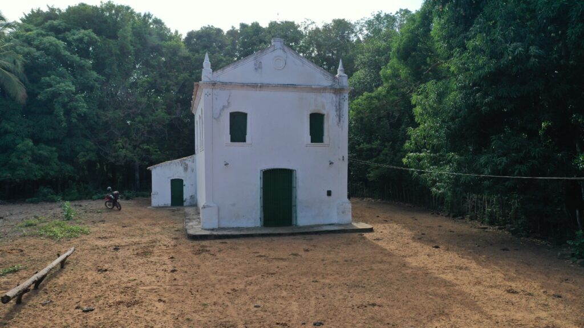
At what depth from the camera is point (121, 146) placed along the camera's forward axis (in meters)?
26.2

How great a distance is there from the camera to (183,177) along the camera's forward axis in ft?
70.7

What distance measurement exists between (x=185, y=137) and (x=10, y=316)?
24.0 meters

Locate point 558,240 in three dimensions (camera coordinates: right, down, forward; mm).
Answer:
(7543, 2175, 11414)

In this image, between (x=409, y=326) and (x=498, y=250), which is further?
(x=498, y=250)

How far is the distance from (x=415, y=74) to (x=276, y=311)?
16.1m

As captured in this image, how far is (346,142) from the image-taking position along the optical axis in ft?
47.7

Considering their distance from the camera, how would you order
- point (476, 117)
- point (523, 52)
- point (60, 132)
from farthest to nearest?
point (60, 132) > point (476, 117) > point (523, 52)

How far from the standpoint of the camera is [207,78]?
13.4 m

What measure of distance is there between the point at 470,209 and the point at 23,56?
82.7 ft

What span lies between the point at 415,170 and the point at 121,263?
9.51 meters

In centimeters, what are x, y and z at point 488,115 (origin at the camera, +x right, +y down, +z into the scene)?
(562, -138, 1152)

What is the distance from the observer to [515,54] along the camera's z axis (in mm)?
9531

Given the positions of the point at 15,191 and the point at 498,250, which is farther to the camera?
the point at 15,191

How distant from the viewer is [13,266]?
8938mm

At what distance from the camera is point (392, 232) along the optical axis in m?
13.9

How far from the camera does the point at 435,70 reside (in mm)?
19641

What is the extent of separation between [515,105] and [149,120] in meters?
22.8

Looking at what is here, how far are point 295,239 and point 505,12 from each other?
8439 mm

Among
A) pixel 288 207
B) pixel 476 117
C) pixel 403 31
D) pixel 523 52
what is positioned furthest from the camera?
pixel 403 31

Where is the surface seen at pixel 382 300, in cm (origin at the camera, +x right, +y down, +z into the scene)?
(157, 238, 700)

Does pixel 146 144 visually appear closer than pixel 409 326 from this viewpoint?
No

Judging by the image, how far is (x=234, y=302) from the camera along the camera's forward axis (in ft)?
22.8
